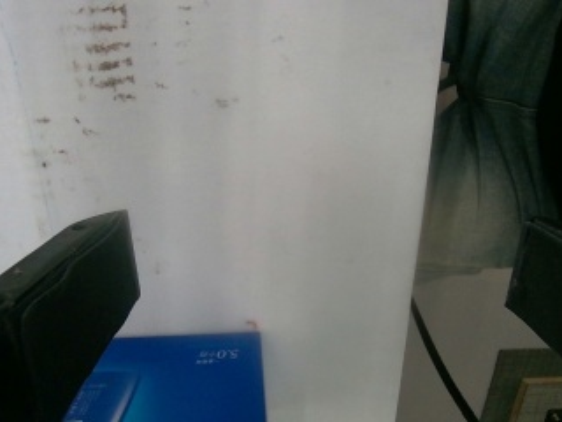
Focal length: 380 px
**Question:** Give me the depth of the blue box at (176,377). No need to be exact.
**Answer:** 28 centimeters.

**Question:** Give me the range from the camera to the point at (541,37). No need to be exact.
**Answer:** 38 centimeters.

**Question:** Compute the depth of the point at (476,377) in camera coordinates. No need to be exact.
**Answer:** 128 centimeters.

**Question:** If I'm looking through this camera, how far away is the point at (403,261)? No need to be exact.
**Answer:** 33 centimeters.

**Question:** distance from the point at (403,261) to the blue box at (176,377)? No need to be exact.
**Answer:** 21 centimeters.

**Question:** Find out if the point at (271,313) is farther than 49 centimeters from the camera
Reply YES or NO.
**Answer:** NO.

